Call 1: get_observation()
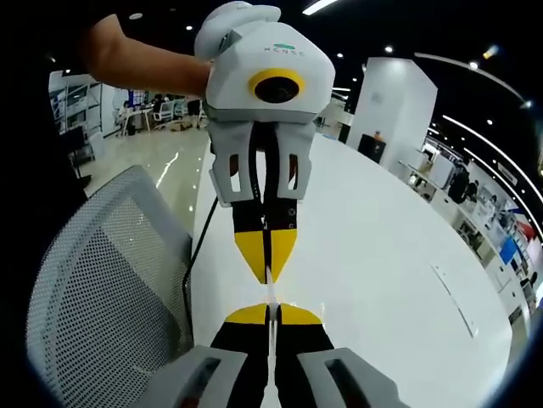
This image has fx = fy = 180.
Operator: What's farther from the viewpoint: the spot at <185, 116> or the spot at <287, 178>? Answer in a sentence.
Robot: Out of the spot at <185, 116> and the spot at <287, 178>, the one further from the camera is the spot at <185, 116>.
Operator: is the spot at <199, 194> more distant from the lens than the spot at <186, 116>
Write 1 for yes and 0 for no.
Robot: 0
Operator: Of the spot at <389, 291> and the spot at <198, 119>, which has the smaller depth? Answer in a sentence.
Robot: In this photo, of the spot at <389, 291> and the spot at <198, 119>, the one closer to the camera is the spot at <389, 291>.
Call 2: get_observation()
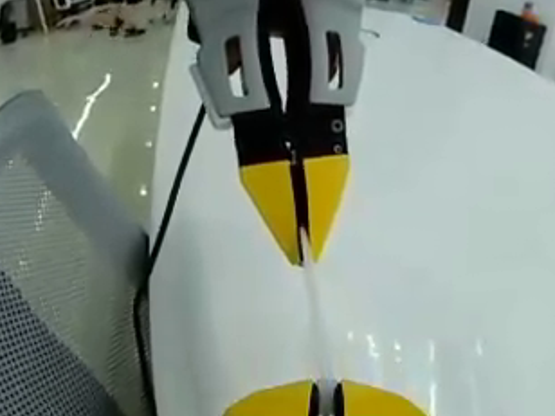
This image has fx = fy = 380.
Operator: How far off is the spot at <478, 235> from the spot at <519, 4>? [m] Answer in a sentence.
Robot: As the crow flies, the spot at <519, 4> to the spot at <478, 235> is 2.77 m.
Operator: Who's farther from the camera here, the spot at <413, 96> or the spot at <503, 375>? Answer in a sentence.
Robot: When the spot at <413, 96> and the spot at <503, 375> are compared by camera distance, the farther is the spot at <413, 96>.
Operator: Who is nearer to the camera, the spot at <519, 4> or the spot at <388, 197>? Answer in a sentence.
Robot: Measured from the camera, the closer of the spot at <519, 4> and the spot at <388, 197> is the spot at <388, 197>.
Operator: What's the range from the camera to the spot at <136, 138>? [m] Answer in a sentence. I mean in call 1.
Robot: From the look of it, the spot at <136, 138> is 3.40 m from the camera.
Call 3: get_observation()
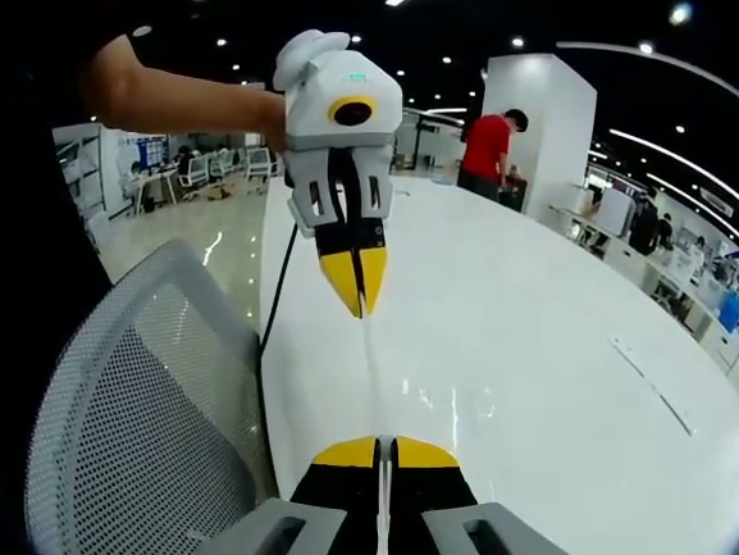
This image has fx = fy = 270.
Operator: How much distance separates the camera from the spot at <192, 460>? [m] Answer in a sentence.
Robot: The distance from the camera to the spot at <192, 460> is 0.14 m.
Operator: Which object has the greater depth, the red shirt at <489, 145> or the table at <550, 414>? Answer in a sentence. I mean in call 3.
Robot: Of the red shirt at <489, 145> and the table at <550, 414>, the one with the larger depth is the red shirt.
